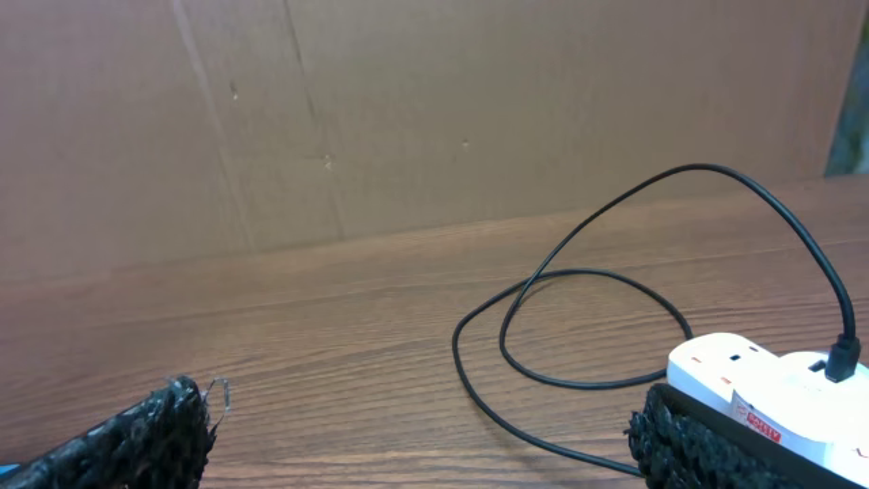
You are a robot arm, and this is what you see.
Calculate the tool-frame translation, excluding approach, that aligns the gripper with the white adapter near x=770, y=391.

0.188m right, then 0.105m down

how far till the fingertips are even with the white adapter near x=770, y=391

0.116m

